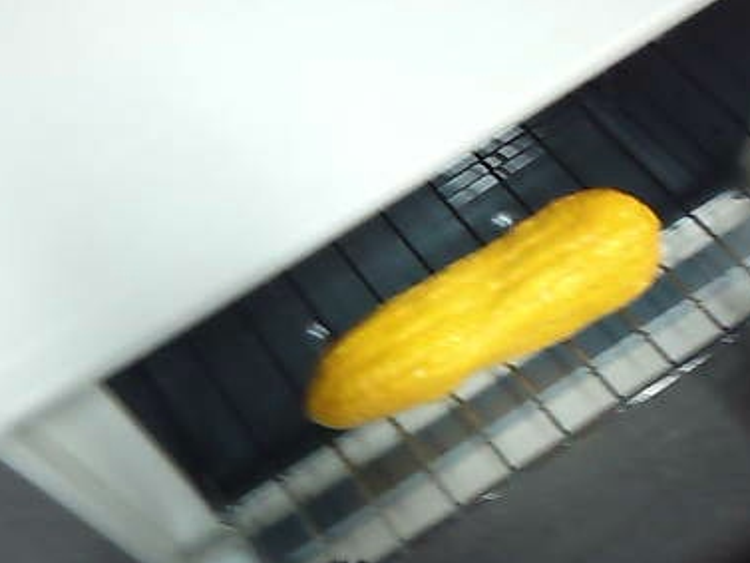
the corn width	1.5 inches
the corn camera range	11.4 inches
the corn major axis length	5.2 inches
